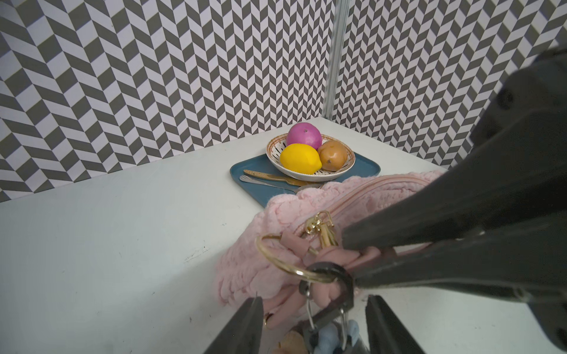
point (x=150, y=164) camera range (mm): 416
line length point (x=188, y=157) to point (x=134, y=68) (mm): 172
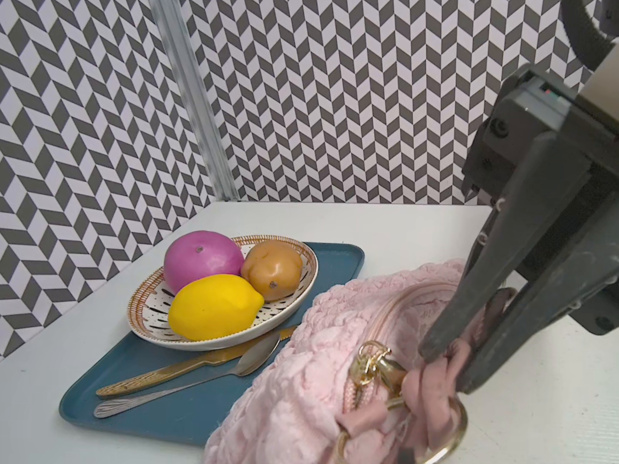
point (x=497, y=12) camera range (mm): 518
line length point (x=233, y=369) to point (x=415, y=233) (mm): 307
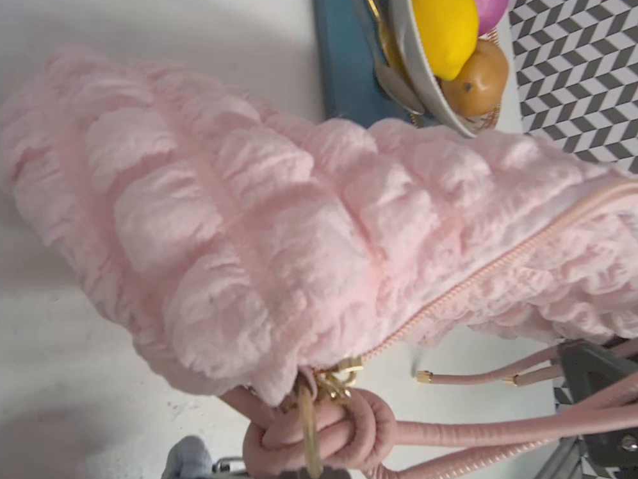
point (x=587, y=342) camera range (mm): 206
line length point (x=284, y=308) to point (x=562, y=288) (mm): 127
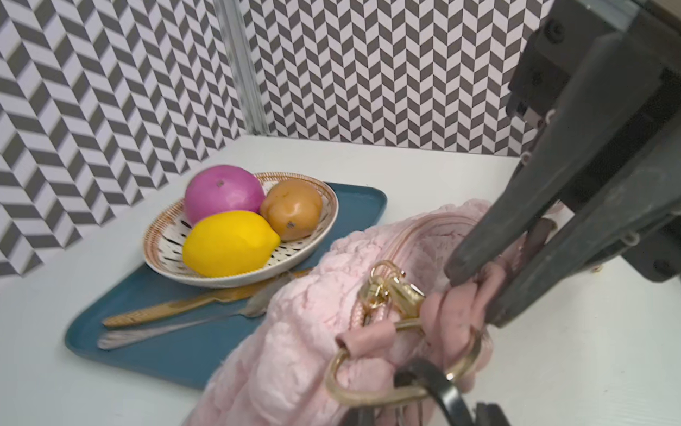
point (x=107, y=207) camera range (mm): 524
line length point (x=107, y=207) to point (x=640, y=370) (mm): 606
